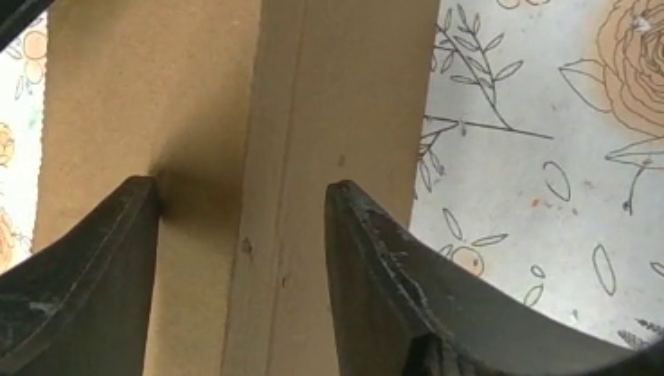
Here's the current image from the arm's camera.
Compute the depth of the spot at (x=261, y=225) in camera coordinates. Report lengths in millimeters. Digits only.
149

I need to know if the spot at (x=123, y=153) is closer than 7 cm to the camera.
no

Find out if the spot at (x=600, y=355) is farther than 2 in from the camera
yes

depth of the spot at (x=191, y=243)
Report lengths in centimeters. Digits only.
14.7

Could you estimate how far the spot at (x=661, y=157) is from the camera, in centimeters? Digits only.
19.8

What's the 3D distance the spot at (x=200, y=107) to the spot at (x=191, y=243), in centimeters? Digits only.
2.6

